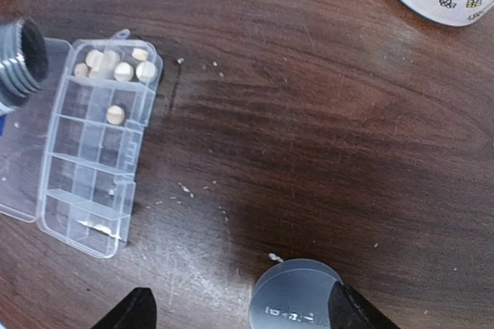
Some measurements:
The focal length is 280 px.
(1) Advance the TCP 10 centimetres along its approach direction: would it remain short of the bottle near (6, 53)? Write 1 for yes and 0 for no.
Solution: 0
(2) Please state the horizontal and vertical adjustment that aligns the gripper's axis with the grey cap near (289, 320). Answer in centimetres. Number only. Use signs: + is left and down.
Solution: [-2.4, 3.7]
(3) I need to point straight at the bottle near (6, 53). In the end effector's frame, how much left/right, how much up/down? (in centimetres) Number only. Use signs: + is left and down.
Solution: [11.4, -9.1]
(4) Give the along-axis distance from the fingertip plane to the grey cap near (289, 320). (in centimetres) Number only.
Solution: 1.5
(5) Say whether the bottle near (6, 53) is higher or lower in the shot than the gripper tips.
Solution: higher
